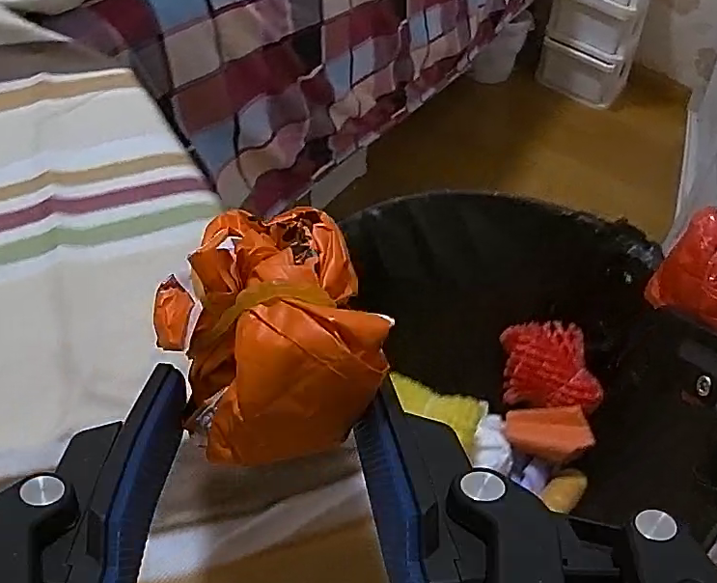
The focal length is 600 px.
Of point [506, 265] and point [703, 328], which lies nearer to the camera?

point [703, 328]

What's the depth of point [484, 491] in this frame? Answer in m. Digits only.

0.080

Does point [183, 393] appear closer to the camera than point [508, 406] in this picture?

Yes.

